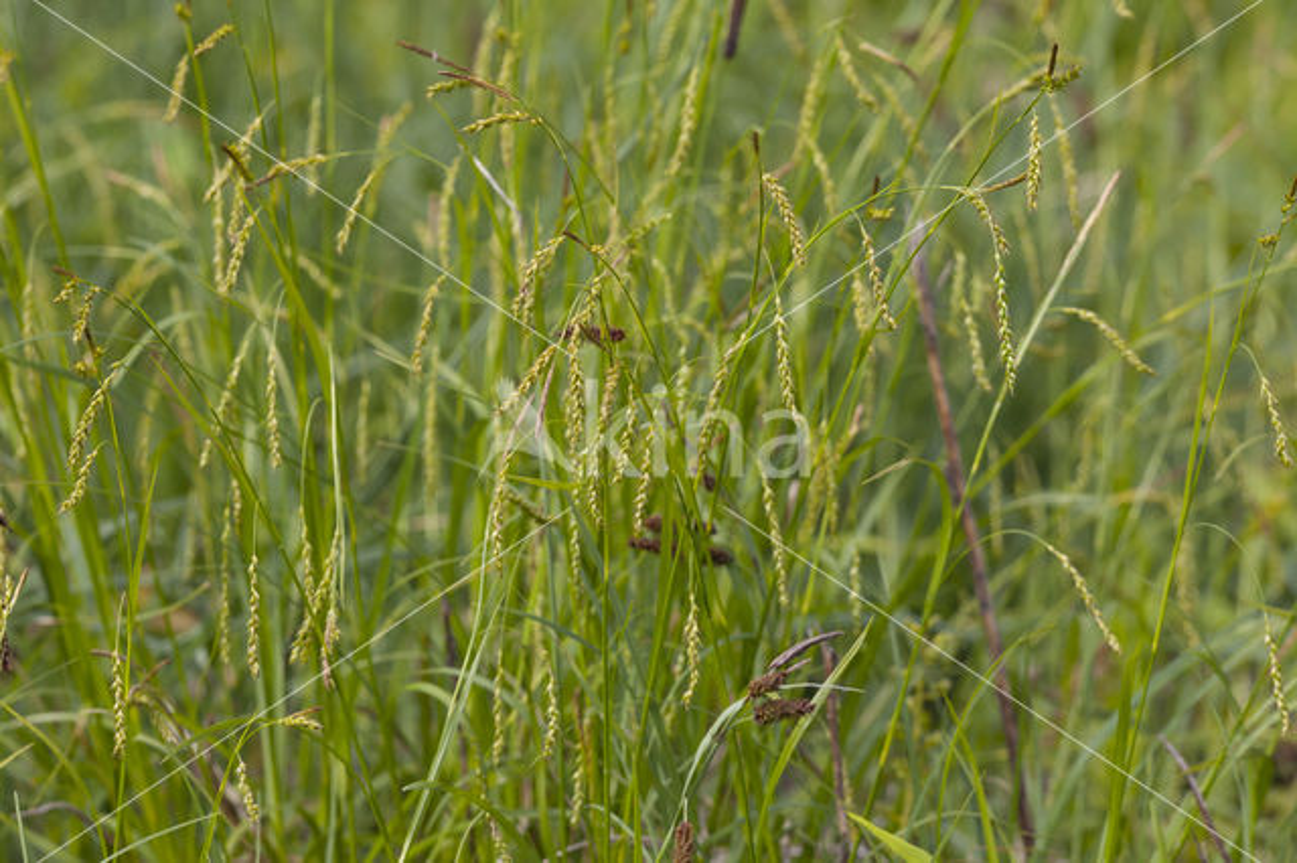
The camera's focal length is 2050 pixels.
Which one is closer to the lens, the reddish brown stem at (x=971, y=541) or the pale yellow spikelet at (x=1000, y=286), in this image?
pale yellow spikelet
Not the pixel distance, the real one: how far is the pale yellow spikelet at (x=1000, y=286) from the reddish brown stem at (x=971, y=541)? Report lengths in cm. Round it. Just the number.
15
